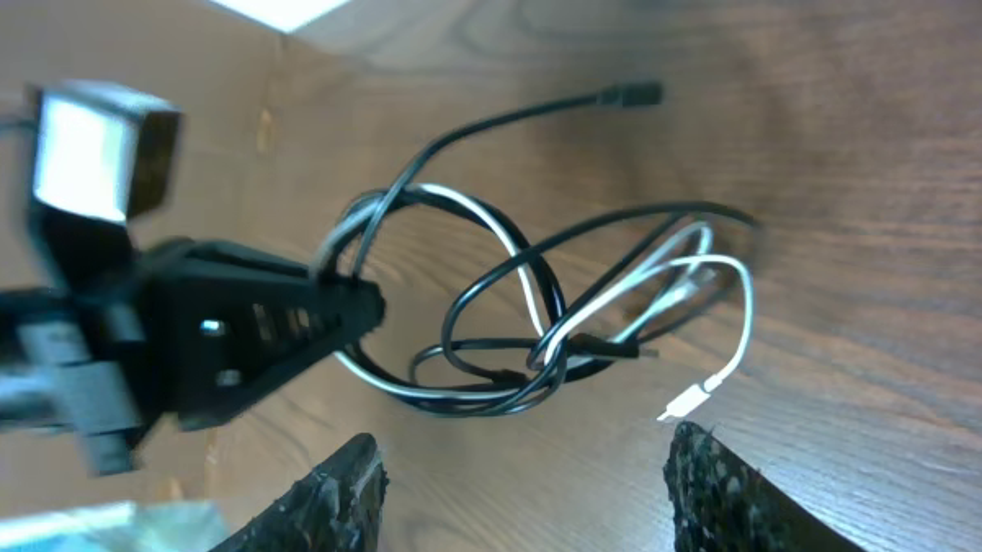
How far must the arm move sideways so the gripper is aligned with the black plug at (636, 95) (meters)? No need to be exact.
Approximately 0.08 m to the right.
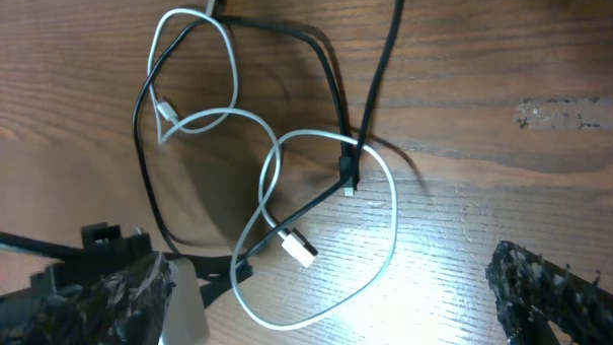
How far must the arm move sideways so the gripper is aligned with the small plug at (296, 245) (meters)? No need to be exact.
Approximately 0.02 m to the left.
